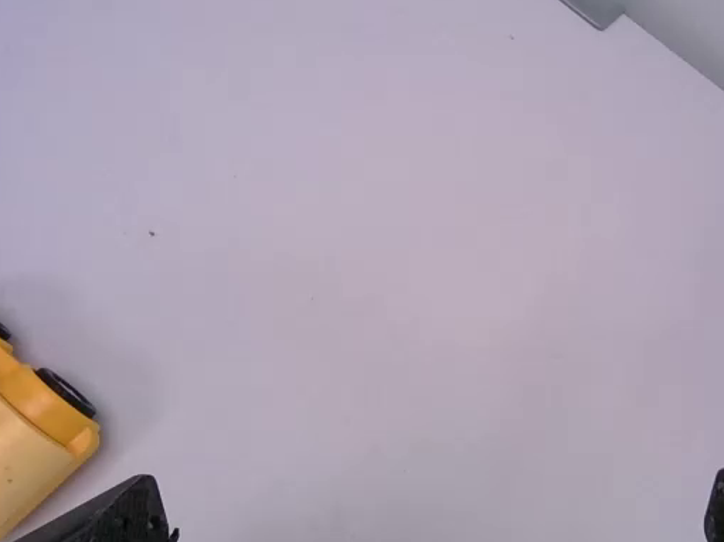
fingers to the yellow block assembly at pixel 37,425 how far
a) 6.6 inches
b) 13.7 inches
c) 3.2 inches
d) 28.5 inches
a) 6.6 inches
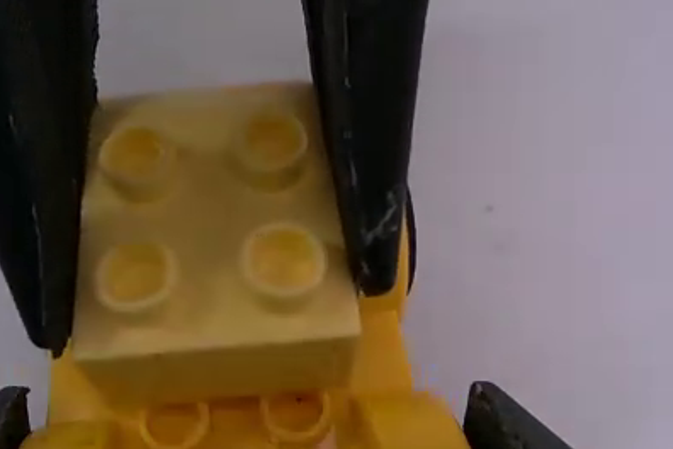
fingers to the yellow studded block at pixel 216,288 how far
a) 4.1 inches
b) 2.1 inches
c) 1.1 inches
c) 1.1 inches
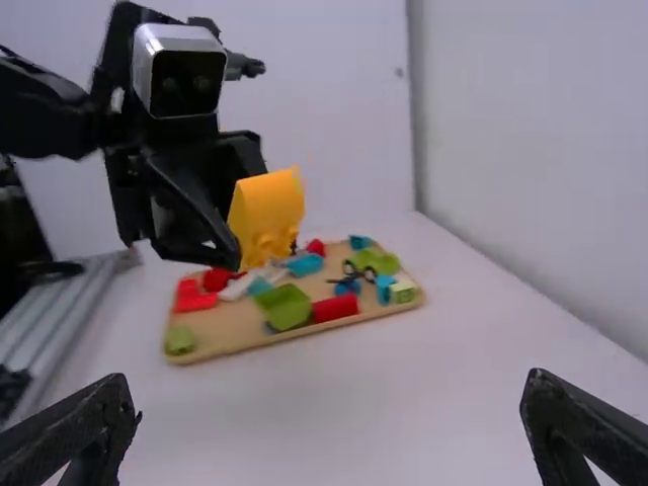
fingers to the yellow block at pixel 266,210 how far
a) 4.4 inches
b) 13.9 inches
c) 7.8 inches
a) 4.4 inches
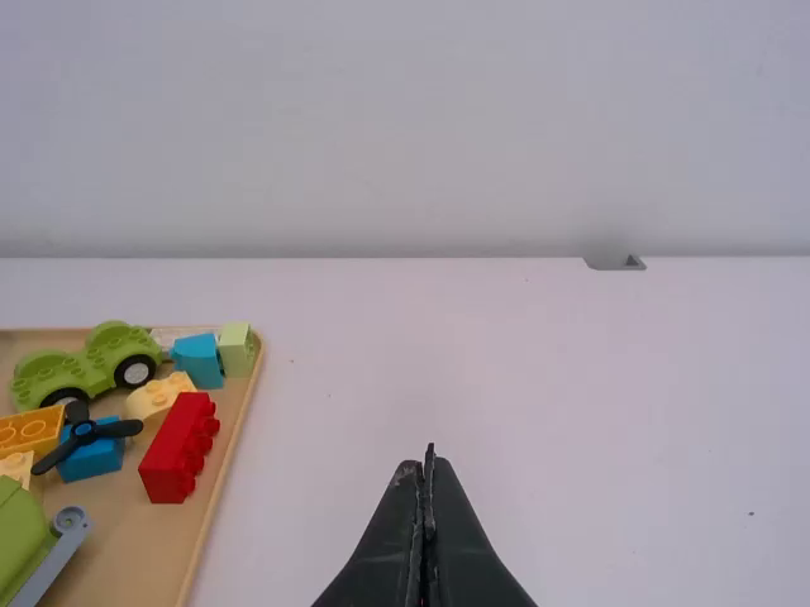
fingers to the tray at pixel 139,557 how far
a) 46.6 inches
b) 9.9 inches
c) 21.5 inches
b) 9.9 inches
